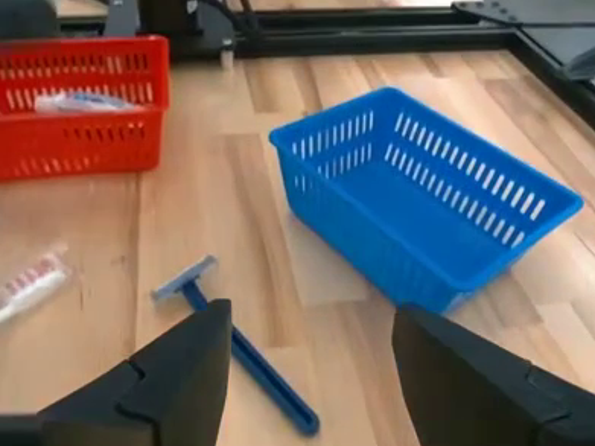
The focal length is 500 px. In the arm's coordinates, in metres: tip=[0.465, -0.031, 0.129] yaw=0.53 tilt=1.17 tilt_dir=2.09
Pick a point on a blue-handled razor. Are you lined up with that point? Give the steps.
Blue-handled razor: pixel (250, 369)
Going straight down, the gripper lands: below the image
Error right in the image ≈ -0.020 m
Error up in the image ≈ 0.066 m
Image right, in the arm's axes = (cos(yaw), sin(yaw)) = (cos(0.53), sin(0.53)) = (0.863, 0.506)
Image up, in the arm's axes = (-sin(yaw), cos(yaw)) = (-0.506, 0.863)
Move = error right × image right + error up × image up = -0.020 × (0.863, 0.506) + 0.066 × (-0.506, 0.863) = (-0.051, 0.047) m
Target = tip + move = (0.465, -0.031) + (-0.051, 0.047) = (0.414, 0.016) m
Length of the move = √((-0.051)² + 0.047²) = 0.069 m
Lined up (within 0.02 m)? 0.069 ≥ 0.02, so no
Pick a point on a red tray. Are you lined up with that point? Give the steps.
Red tray: pixel (67, 146)
Going straight down, the gripper lands: below the image
Error right in the image ≈ -0.149 m
Error up in the image ≈ 0.214 m
Image right, in the arm's axes = (cos(yaw), sin(yaw)) = (cos(0.53), sin(0.53)) = (0.863, 0.506)
Image up, in the arm's axes = (-sin(yaw), cos(yaw)) = (-0.506, 0.863)
Move = error right × image right + error up × image up = -0.149 × (0.863, 0.506) + 0.214 × (-0.506, 0.863) = (-0.237, 0.109) m
Target = tip + move = (0.465, -0.031) + (-0.237, 0.109) = (0.228, 0.078) m
Length of the move = √((-0.237)² + 0.109²) = 0.261 m
Lined up (within 0.02 m)? 0.261 ≥ 0.02, so no
